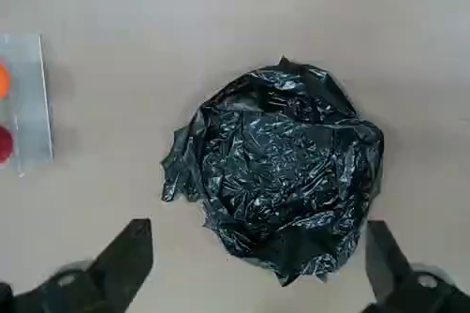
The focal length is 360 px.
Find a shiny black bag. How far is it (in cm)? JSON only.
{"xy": [277, 155], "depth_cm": 64.7}
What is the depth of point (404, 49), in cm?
61.9
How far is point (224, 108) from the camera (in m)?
0.57
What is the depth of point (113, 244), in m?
0.12
